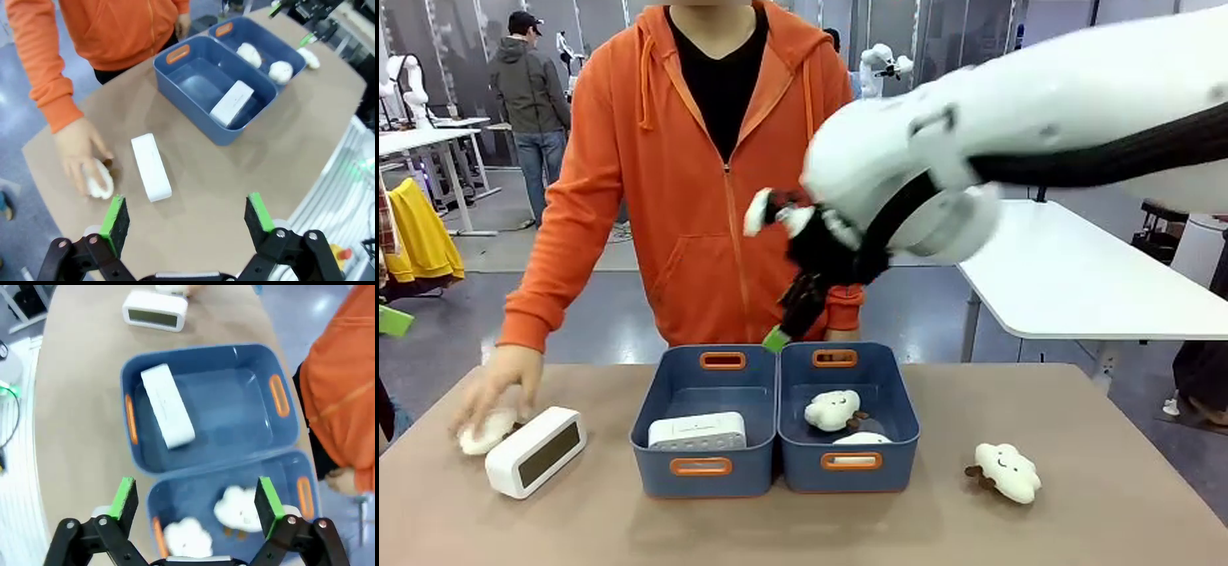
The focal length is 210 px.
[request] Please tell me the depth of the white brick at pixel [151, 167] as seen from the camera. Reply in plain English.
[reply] That's 40.9 centimetres.
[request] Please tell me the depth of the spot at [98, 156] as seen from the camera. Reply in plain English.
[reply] That's 48.2 centimetres.
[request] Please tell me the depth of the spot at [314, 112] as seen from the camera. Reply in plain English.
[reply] That's 58.5 centimetres.
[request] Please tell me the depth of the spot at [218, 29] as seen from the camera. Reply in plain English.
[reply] That's 59.9 centimetres.
